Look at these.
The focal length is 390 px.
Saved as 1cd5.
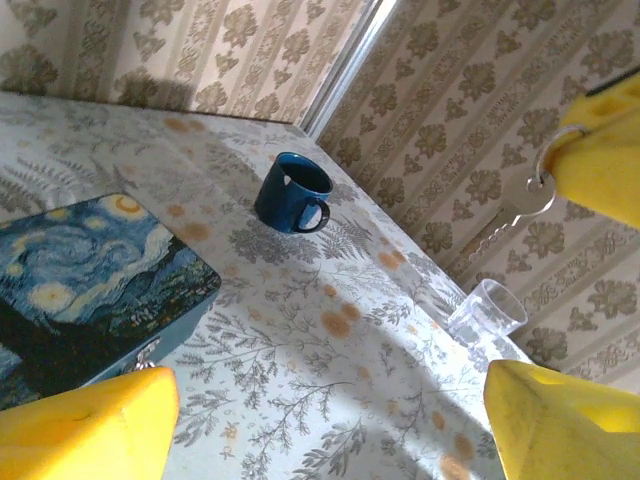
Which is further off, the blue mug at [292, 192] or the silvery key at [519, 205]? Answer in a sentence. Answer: It's the blue mug.
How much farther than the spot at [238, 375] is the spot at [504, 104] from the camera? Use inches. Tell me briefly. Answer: 13.0 inches more distance.
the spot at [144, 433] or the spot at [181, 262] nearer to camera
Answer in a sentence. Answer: The spot at [144, 433] sits closer.
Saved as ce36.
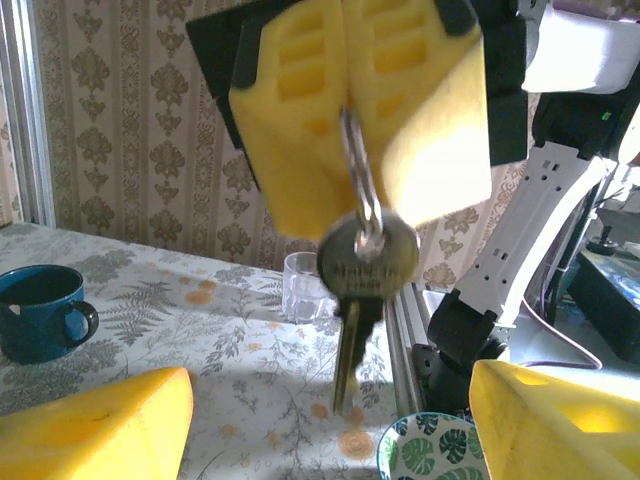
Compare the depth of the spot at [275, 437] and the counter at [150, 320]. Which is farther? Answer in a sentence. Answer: The counter at [150, 320] is more distant.
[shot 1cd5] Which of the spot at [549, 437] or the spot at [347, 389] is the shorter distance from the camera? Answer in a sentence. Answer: The spot at [549, 437] is closer to the camera.
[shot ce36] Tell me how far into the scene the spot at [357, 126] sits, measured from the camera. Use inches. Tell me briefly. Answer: About 2.4 inches.
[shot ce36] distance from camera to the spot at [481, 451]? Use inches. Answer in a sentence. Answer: I'd estimate 15.6 inches.
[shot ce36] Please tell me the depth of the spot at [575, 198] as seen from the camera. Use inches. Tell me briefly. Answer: About 15.3 inches.
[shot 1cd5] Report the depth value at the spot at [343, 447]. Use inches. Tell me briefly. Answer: Close to 14.3 inches.
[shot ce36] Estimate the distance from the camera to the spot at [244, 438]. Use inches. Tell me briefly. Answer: Somewhere near 16.0 inches.
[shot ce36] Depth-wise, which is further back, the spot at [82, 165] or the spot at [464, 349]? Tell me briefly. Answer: Probably the spot at [82, 165].
